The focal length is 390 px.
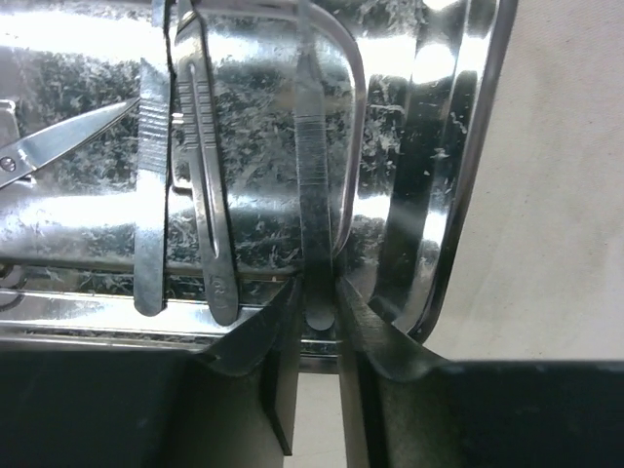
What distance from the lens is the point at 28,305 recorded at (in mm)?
148

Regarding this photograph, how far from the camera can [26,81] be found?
0.117 metres

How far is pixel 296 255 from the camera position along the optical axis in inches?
5.71

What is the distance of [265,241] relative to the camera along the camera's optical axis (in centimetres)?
14.2

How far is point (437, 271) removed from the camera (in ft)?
0.484

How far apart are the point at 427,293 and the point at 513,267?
35mm

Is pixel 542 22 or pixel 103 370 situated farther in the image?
pixel 542 22

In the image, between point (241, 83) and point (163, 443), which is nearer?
point (163, 443)

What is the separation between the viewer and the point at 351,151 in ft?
0.426

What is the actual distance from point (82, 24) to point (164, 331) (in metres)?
0.109

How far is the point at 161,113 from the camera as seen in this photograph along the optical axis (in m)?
0.121

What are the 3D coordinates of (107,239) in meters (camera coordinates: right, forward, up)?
(-0.077, 0.138, 0.000)

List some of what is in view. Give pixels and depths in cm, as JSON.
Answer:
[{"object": "tray", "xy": [458, 146], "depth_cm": 12.9}]

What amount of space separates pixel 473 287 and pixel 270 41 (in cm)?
11.6

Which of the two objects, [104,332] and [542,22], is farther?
[104,332]

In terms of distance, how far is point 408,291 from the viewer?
15.1 centimetres

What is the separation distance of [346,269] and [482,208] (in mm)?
55

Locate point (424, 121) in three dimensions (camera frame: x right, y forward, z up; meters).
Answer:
(0.035, 0.126, 0.039)
